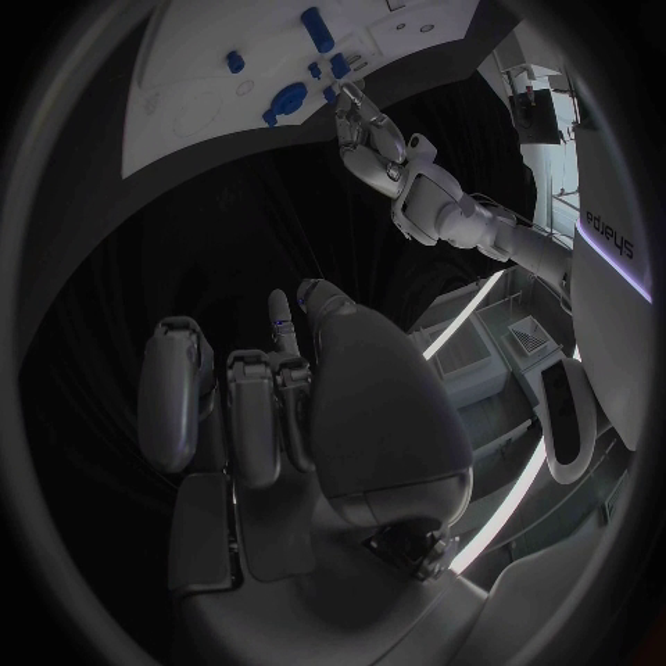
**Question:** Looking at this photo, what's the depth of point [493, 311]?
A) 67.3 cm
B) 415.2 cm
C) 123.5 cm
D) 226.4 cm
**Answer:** D)

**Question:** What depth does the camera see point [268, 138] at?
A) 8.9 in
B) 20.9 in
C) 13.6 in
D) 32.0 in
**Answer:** C)

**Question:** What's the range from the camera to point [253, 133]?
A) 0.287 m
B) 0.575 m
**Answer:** A)

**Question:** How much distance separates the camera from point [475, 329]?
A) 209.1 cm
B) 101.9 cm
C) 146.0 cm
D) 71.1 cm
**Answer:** A)

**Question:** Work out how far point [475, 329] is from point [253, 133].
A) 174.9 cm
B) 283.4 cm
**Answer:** B)

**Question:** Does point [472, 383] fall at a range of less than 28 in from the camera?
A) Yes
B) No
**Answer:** B)

